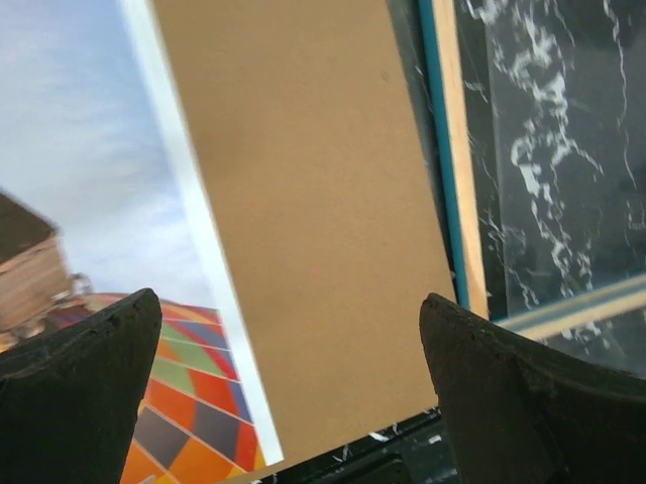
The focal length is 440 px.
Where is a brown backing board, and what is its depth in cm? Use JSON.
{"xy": [287, 68], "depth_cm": 29.7}
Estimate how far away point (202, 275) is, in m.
0.329
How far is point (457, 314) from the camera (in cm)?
11.9
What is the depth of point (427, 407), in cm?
40.2
